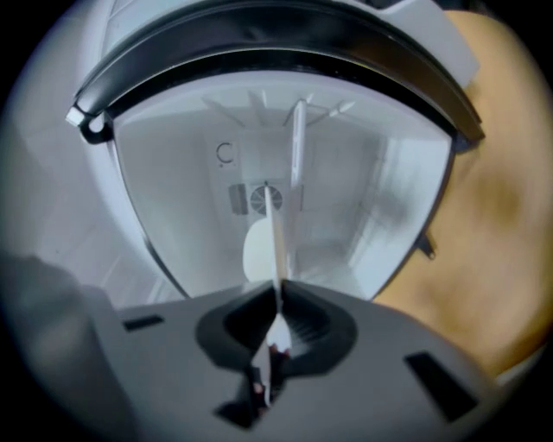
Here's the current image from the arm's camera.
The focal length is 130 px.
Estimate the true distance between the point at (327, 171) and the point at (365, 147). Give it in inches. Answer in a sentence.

The distance separating the point at (327, 171) and the point at (365, 147) is roughly 4.5 inches.

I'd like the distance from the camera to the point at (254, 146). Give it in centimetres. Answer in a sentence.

The distance from the camera to the point at (254, 146) is 26.0 centimetres.

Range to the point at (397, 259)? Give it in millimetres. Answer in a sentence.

The camera is separated from the point at (397, 259) by 191 millimetres.

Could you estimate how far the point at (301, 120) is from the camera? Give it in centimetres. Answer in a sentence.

The point at (301, 120) sits 10.4 centimetres from the camera.

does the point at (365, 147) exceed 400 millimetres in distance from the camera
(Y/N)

N

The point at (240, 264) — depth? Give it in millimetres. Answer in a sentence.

The point at (240, 264) lies at roughly 358 millimetres from the camera.

